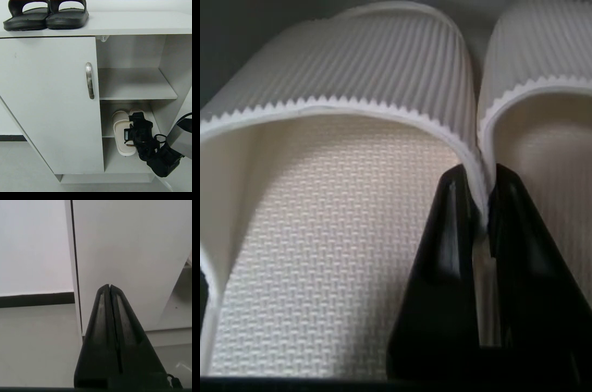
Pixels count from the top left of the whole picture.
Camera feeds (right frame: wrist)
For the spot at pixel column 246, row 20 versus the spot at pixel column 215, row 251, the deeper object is the spot at pixel column 246, row 20.
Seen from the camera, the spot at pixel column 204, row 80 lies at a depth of 193 mm.
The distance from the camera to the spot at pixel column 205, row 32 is 205 mm.
